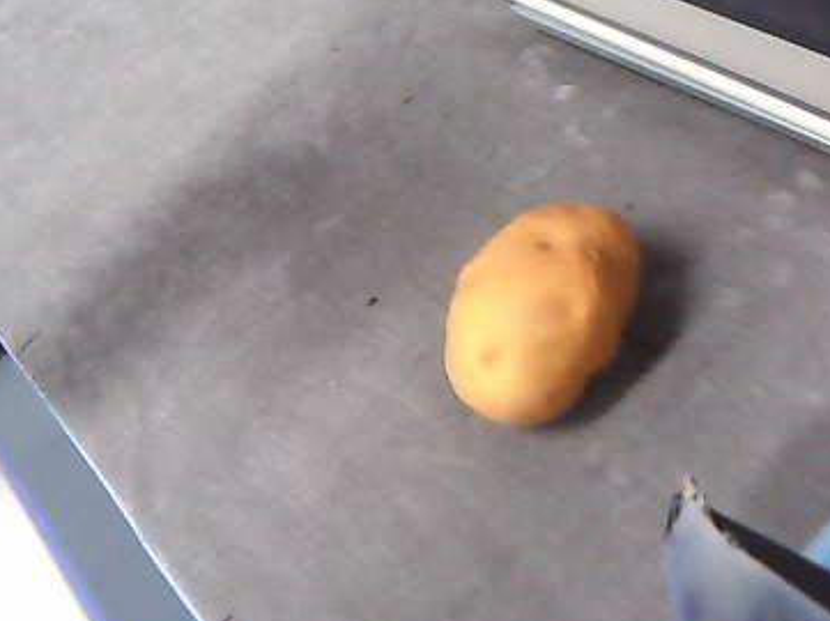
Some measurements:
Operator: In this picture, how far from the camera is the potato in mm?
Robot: 381 mm
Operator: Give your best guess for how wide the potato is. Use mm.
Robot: 66 mm
